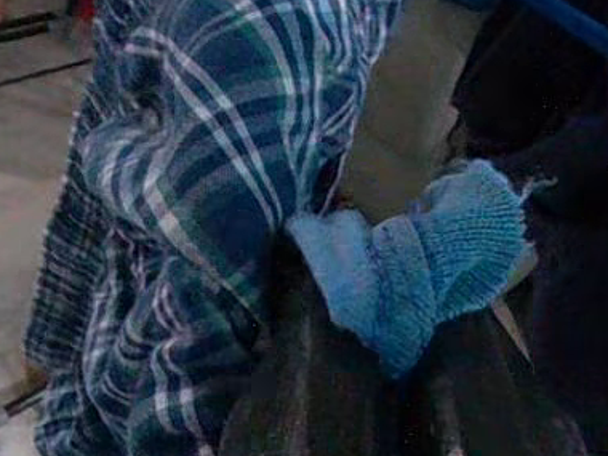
At what distance from the camera does the spot at pixel (484, 48) appear?
A: 49.4 centimeters B: 27.8 centimeters C: 8.8 centimeters D: 15.7 centimeters
A
At what distance from the camera does the spot at pixel (244, 96) appear?
A: 2.8 centimeters B: 5.2 centimeters C: 1.5 centimeters D: 9.7 centimeters
D
At what distance from the camera does the spot at pixel (53, 224) appear?
A: 8.0 centimeters B: 26.3 centimeters C: 47.7 centimeters D: 14.5 centimeters
B
At what distance from the camera does the spot at pixel (39, 167) appear?
A: 52.5 centimeters B: 75.5 centimeters C: 108.5 centimeters D: 155.9 centimeters
C
At what distance from the camera does the spot at pixel (80, 220) appear?
A: 8.8 centimeters B: 14.8 centimeters C: 25.1 centimeters D: 5.2 centimeters
C
At what distance from the camera does the spot at pixel (2, 16) appear?
A: 63.1 centimeters B: 270.3 centimeters C: 30.5 centimeters D: 130.6 centimeters
D
